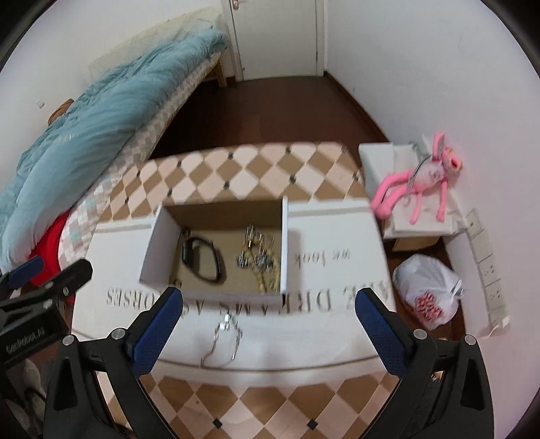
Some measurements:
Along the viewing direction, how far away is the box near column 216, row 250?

Roughly 0.305 m

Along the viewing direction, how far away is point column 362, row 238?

Roughly 0.296 m

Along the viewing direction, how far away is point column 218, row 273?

Roughly 0.276 m

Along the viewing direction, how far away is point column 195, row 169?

Roughly 0.408 m

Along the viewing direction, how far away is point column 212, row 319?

Roughly 0.254 m

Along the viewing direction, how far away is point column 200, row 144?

Roughly 1.209 m

